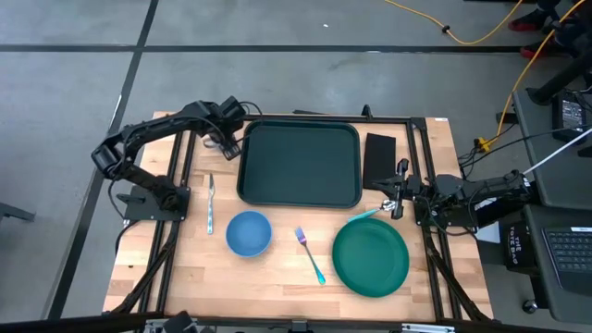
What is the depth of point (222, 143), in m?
0.963
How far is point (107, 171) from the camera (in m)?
0.680
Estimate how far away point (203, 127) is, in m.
0.799
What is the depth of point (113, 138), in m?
0.703
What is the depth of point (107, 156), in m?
0.677
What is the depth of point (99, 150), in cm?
68.3
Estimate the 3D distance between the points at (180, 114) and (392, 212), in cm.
66.2
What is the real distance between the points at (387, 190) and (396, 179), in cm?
4.0
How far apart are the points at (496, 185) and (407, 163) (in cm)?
26.8
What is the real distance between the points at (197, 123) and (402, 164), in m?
0.597
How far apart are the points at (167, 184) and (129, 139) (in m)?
0.265
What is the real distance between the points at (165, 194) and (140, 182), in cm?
11.2
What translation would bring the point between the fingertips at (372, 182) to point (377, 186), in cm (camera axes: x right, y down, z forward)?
1.3, 1.0, -1.3
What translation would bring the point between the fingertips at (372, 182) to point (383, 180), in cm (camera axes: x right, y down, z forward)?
3.1, -0.6, -1.0
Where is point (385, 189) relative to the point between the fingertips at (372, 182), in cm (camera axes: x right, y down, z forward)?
3.3, 1.8, -2.0
